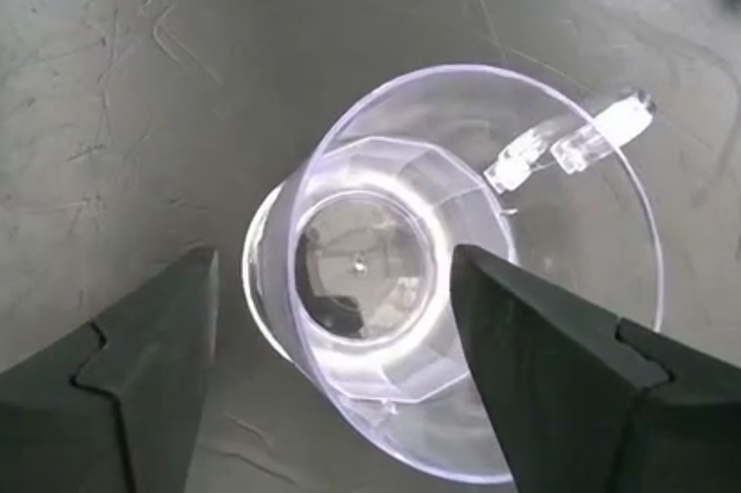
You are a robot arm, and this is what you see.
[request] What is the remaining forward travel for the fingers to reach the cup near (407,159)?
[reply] It's 62 mm.
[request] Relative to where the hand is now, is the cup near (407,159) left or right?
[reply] Looks like right.
